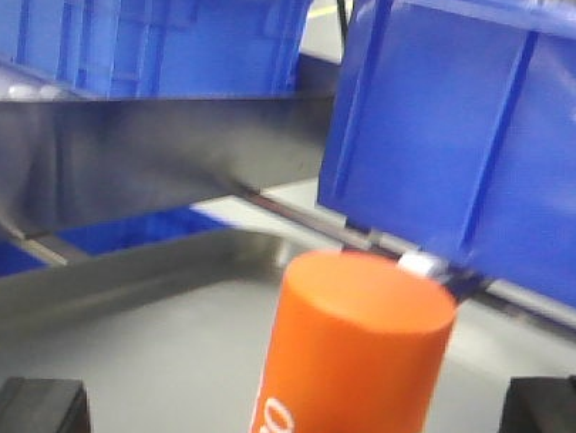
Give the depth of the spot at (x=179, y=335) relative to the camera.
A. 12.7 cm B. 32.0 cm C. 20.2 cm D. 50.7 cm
B.
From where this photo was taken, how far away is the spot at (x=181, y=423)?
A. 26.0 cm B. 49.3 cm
A.
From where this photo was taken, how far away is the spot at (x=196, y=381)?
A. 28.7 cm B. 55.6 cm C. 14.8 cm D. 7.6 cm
A.
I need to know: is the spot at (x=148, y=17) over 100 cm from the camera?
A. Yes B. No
B.
